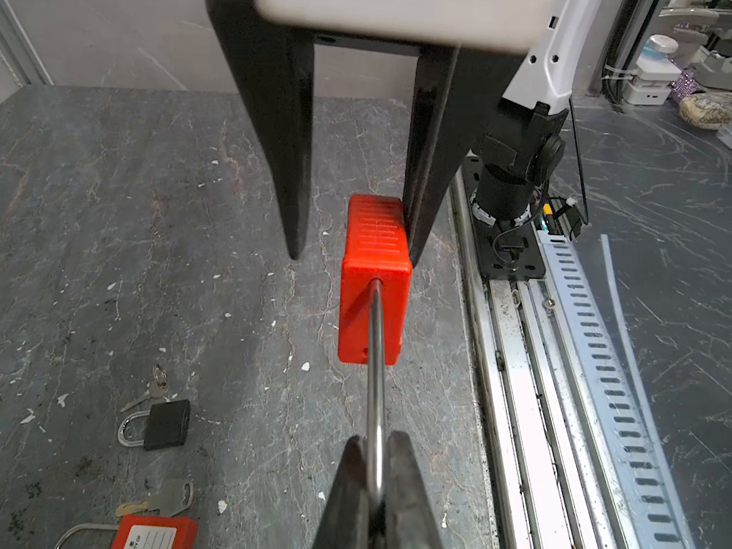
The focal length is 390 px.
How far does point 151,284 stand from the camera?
422mm

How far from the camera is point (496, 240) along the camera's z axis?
43.9 centimetres

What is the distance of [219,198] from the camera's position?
1.651ft

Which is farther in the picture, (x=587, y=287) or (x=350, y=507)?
(x=587, y=287)

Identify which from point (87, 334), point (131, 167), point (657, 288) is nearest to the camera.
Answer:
point (87, 334)

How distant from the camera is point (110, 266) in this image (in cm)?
43.7

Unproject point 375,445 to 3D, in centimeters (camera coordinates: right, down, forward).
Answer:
(0.2, 3.2, 8.3)

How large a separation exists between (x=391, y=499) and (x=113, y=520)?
315 mm

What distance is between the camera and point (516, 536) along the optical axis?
292 mm

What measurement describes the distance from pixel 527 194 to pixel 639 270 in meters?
0.148

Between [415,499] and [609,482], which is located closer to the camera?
[415,499]

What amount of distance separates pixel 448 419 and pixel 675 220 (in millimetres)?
389

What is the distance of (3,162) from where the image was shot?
545mm

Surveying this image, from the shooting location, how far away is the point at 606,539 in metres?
0.288

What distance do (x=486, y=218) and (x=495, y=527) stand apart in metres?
0.286

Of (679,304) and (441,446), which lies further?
(679,304)

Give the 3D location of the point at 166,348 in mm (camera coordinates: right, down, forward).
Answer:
(-184, 63, 379)

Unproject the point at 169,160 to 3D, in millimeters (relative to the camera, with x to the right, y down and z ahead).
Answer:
(-274, -152, 550)

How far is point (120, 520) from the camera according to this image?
301 millimetres

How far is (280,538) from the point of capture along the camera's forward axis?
0.960 ft

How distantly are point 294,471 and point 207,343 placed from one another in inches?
5.51

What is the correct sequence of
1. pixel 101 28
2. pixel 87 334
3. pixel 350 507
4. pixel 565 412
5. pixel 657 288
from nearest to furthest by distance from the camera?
1. pixel 350 507
2. pixel 565 412
3. pixel 87 334
4. pixel 657 288
5. pixel 101 28

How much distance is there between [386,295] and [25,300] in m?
0.456
